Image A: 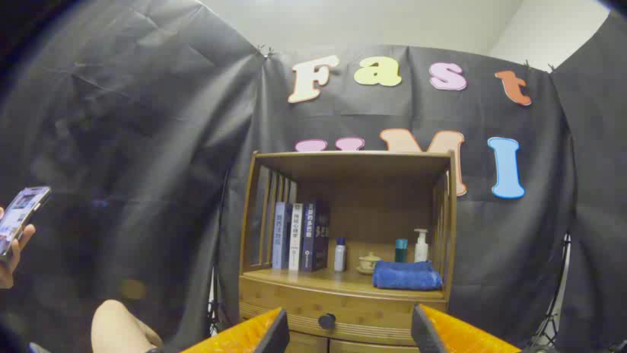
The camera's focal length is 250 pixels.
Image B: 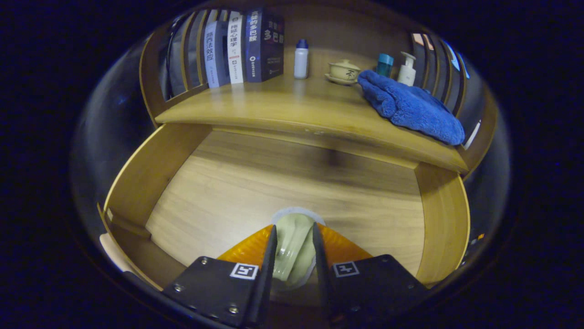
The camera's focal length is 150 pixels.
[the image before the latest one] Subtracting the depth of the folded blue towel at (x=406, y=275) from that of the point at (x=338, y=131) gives 0.586 metres.
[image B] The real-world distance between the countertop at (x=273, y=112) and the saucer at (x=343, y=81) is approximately 0.236 metres.
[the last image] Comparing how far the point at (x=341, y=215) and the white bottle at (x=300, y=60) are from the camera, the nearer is the point at (x=341, y=215).
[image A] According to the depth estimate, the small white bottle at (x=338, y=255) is 0.799 metres from the camera.
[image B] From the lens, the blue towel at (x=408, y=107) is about 0.124 metres away.
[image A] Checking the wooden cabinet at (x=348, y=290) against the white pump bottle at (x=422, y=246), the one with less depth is the wooden cabinet.
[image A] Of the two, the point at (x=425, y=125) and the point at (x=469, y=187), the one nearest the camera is the point at (x=469, y=187).
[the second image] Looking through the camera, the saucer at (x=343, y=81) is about 0.268 metres away.
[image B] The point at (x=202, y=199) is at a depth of 0.199 metres.
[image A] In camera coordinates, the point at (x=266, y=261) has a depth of 0.780 metres.
